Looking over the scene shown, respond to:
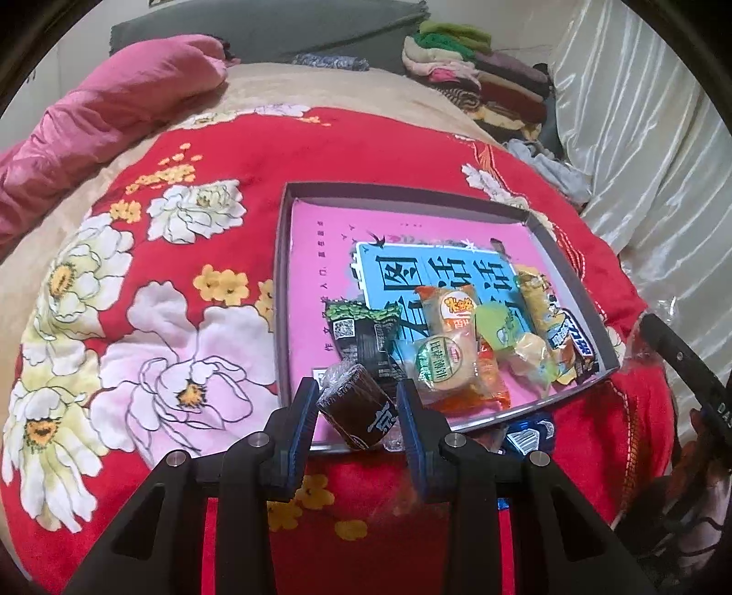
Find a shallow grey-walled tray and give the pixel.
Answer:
[284,256]

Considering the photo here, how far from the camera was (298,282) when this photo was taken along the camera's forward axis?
0.686 ft

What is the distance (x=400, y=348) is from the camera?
172 mm

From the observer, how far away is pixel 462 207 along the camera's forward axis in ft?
0.97

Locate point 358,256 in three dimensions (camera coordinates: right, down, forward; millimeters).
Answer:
(-2, -49, 239)

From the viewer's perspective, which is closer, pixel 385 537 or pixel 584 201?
pixel 385 537

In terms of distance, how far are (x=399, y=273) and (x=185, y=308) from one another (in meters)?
0.17

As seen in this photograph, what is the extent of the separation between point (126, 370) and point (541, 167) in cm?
166.2

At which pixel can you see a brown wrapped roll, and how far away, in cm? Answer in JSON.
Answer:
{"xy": [355, 412], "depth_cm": 11.5}

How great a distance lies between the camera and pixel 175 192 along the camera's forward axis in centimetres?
22.7

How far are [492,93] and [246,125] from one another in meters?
1.58

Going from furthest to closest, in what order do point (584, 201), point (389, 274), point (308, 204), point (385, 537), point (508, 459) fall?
point (584, 201) > point (308, 204) > point (389, 274) > point (385, 537) > point (508, 459)

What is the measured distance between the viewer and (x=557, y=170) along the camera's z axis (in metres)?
1.05

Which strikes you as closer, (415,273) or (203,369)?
(203,369)

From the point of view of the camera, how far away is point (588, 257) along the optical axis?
1.030 ft

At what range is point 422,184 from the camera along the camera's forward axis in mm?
343

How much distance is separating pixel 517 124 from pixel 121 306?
193.9 centimetres

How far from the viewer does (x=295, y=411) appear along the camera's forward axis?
0.10m

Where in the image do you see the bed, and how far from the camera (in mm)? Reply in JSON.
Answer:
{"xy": [238, 137], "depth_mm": 336}

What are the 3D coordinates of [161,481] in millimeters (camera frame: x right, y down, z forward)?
(-55, 46, 53)
